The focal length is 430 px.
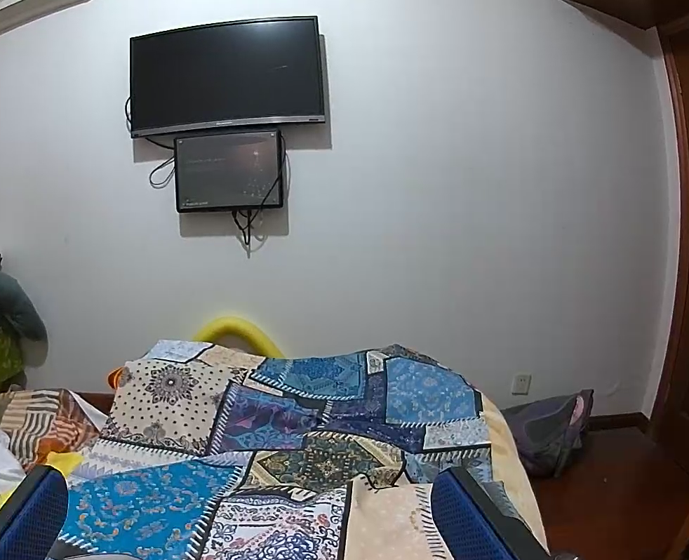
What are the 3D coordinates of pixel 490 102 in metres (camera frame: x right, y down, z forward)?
(0.618, -0.721, 1.591)

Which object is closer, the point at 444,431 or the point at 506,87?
the point at 444,431

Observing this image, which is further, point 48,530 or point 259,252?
point 259,252

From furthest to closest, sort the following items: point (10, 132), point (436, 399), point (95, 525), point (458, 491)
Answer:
1. point (10, 132)
2. point (436, 399)
3. point (95, 525)
4. point (458, 491)

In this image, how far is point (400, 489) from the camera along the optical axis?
1.681ft

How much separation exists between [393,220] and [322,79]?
0.58 meters

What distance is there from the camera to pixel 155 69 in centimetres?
141.8

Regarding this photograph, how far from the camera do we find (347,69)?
1.54 metres

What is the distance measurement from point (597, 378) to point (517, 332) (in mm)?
552

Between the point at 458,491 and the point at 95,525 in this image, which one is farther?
the point at 95,525

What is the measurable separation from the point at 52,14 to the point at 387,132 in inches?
62.82

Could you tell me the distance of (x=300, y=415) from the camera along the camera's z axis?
831mm

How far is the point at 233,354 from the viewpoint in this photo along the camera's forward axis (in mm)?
1043

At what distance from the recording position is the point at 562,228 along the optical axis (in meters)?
1.68

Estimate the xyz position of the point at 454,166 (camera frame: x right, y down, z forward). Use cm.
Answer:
(43.8, -44.3, 161.9)

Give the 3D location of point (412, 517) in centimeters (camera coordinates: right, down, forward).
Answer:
(9.3, 27.1, 45.3)

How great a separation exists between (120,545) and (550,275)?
178.1 centimetres

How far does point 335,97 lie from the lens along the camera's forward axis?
61.18 inches

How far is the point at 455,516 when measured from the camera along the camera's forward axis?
0.328 ft

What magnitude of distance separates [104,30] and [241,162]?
908 mm

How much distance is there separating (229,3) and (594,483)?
95.00 inches

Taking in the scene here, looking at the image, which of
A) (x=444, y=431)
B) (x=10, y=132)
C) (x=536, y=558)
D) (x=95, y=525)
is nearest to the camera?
(x=536, y=558)

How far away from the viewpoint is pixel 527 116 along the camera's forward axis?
1.61 meters
